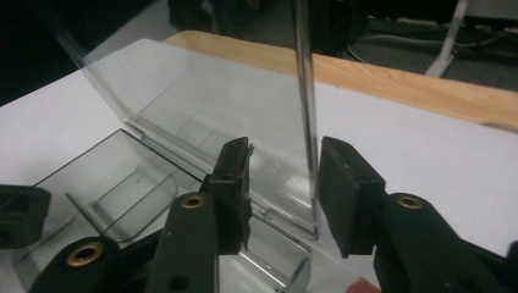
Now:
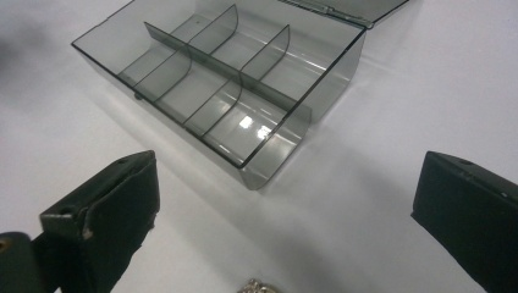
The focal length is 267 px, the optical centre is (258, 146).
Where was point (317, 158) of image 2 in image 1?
out of view
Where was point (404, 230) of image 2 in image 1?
out of view
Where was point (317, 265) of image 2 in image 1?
out of view
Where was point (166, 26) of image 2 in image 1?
[100, 187]
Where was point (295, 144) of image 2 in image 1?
out of view
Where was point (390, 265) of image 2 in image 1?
out of view
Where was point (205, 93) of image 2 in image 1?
out of view
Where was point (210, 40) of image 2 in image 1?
[141, 216]
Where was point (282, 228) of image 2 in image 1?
out of view
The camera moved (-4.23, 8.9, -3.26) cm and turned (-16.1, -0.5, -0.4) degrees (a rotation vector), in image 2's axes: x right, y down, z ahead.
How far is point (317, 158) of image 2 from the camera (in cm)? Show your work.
In image 1: out of view, so can't triangulate
Estimated depth ≈ 17.6 cm
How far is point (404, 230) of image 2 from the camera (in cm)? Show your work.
In image 1: out of view, so can't triangulate
Estimated depth ≈ 14.7 cm
